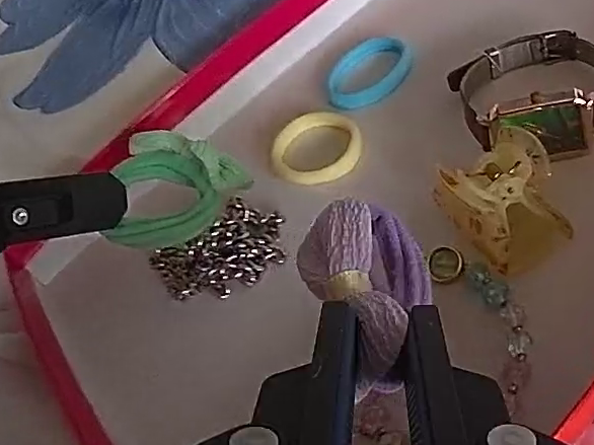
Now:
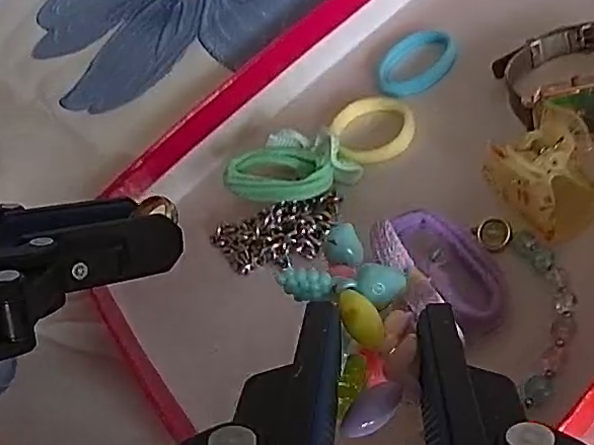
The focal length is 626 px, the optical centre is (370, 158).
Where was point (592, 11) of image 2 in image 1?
[558, 19]
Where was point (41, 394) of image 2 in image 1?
out of view
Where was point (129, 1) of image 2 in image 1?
out of view
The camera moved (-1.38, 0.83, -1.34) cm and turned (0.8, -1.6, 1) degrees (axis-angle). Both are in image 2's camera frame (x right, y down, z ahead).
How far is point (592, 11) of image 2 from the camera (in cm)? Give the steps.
Same point in image 1: (558, 19)
Lens distortion: too large to triangulate
Depth by eye ≈ 26.4 cm
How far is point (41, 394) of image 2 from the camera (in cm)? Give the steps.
Same point in image 1: out of view, so can't triangulate
Depth by eye ≈ 19.8 cm
